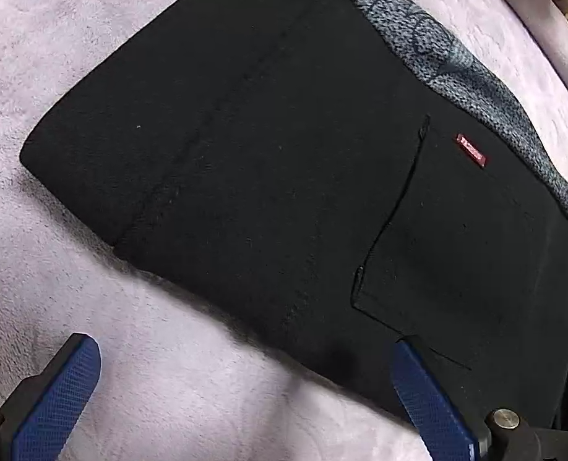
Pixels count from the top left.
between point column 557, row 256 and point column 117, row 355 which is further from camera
point column 557, row 256
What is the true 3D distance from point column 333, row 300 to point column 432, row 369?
about 3.4 in
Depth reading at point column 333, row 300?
about 7.4 in
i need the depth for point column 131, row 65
about 6.2 in
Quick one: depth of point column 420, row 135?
about 8.8 in
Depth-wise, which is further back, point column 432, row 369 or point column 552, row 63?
point column 552, row 63
